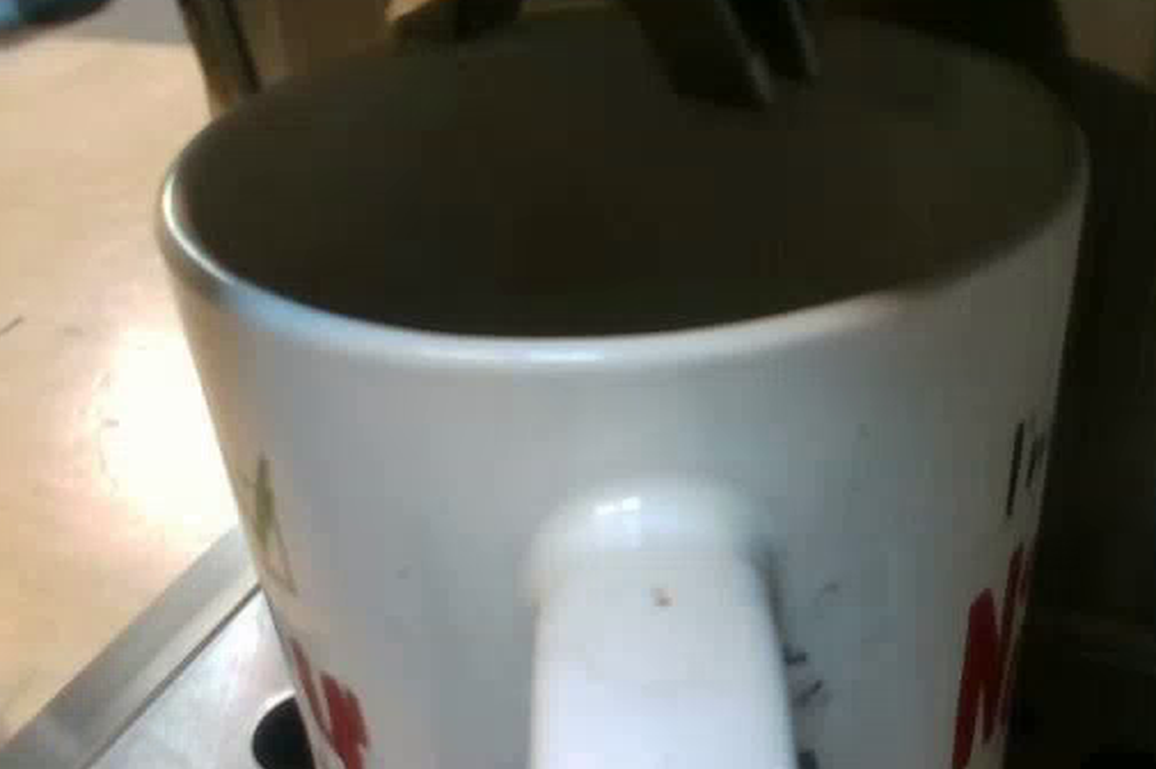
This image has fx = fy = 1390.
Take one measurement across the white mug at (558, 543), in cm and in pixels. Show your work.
Real span ~ 7.6 cm
Endpoints: (247, 532), (1027, 562)
Apparent span = sqrt((1027 - 247)**2 + (562 - 532)**2) = 781 px
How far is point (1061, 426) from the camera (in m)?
0.18
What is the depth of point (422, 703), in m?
0.12
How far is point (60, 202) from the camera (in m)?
0.49
